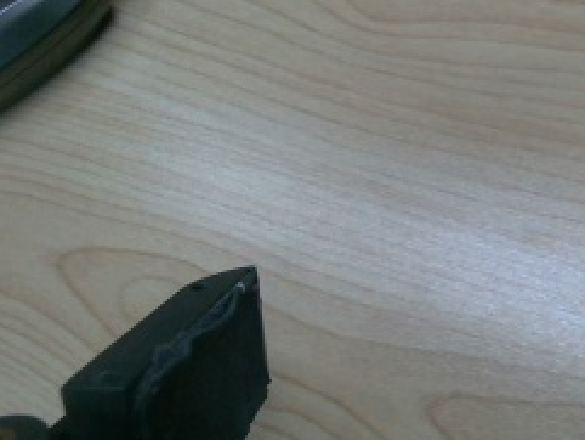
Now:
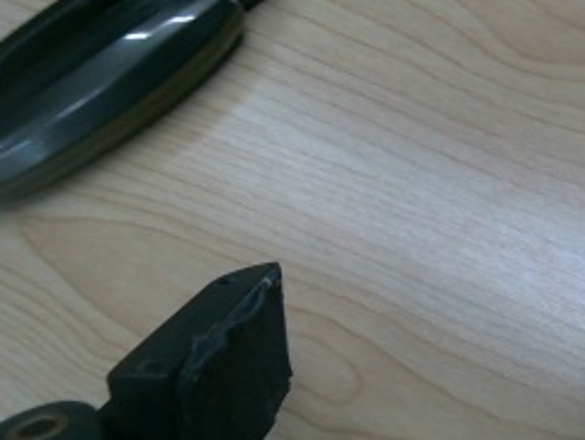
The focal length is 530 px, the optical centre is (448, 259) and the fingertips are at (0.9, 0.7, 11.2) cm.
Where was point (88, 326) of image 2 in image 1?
out of view
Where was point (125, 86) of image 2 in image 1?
out of view
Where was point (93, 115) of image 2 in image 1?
out of view
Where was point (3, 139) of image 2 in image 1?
out of view
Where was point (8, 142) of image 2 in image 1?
out of view
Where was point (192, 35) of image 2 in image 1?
[51, 9]
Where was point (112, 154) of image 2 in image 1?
out of view
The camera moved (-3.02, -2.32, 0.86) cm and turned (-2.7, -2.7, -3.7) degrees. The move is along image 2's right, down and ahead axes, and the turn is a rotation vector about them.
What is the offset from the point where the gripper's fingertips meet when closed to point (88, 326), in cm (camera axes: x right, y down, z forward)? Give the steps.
Match in image 1: out of view, so can't triangulate
Estimated depth ≈ 12.8 cm
Right of the camera = (x - centre x) × depth / focal length = (88 - 448) × 12.8 / 530 = -8.7 cm
Down from the camera = (y - centre y) × depth / focal length = (326 - 259) × 12.8 / 530 = 1.6 cm
Offset = (right, down, depth) - fingertips = (-8.7, 1.6, 12.8) - (0.9, 0.7, 11.2) = (-9.6, 0.9, 1.6) cm
Between the fingers? no
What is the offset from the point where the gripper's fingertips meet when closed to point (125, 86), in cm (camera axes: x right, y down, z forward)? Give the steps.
Match in image 1: out of view, so can't triangulate
Estimated depth ≈ 13.2 cm
Right of the camera = (x - centre x) × depth / focal length = (125 - 448) × 13.2 / 530 = -8.0 cm
Down from the camera = (y - centre y) × depth / focal length = (86 - 259) × 13.2 / 530 = -4.3 cm
Offset = (right, down, depth) - fingertips = (-8.0, -4.3, 13.2) - (0.9, 0.7, 11.2) = (-8.9, -5.0, 2.0) cm
Between the fingers? no
